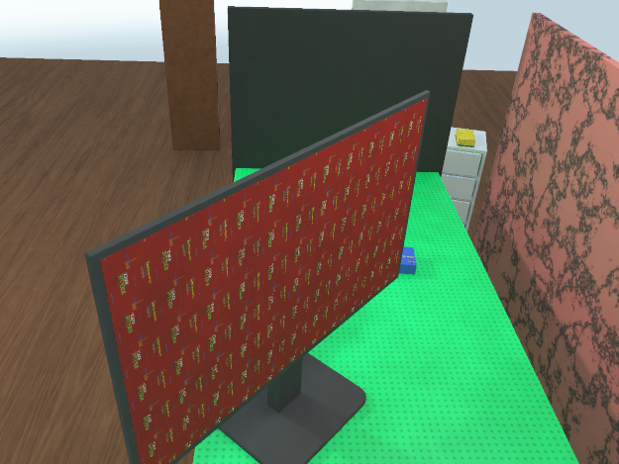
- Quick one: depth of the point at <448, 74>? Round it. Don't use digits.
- One hundred fifty-two centimetres.
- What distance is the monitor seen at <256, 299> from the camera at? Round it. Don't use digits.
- Seventy-two centimetres.
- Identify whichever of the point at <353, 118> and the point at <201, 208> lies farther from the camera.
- The point at <353, 118>.
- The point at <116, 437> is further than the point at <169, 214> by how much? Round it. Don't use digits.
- One hundred forty-one centimetres.
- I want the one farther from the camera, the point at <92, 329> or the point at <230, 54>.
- The point at <92, 329>.
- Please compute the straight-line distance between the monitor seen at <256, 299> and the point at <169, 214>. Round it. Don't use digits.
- Twenty-one centimetres.
